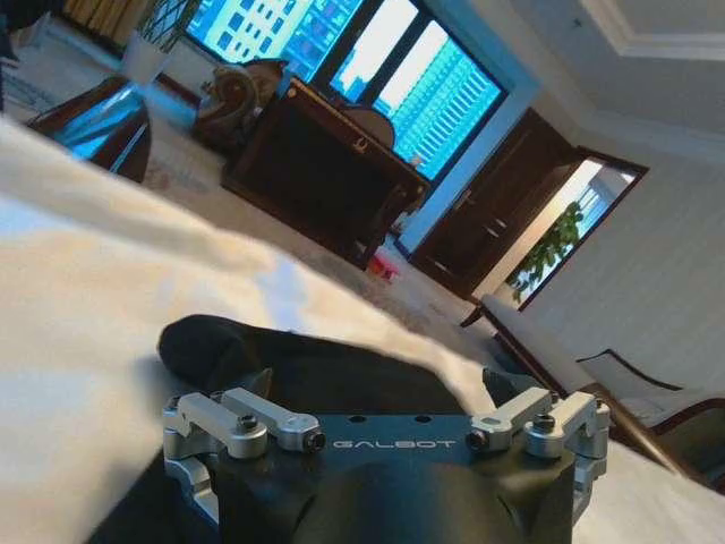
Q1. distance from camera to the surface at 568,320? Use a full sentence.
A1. The depth at the surface at 568,320 is 3.88 metres.

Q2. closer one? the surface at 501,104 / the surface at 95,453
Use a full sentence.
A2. Of the surface at 501,104 and the surface at 95,453, the lower depth value goes to the surface at 95,453.

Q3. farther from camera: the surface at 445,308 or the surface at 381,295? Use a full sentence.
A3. Of the pair the surface at 445,308 and the surface at 381,295, the one farther out is the surface at 445,308.

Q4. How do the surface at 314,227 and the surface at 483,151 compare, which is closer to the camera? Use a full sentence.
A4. Between the surface at 314,227 and the surface at 483,151, the one more in the foreground is the surface at 314,227.

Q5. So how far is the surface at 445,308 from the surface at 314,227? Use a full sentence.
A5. The straight-line distance between the surface at 445,308 and the surface at 314,227 is 1.53 metres.

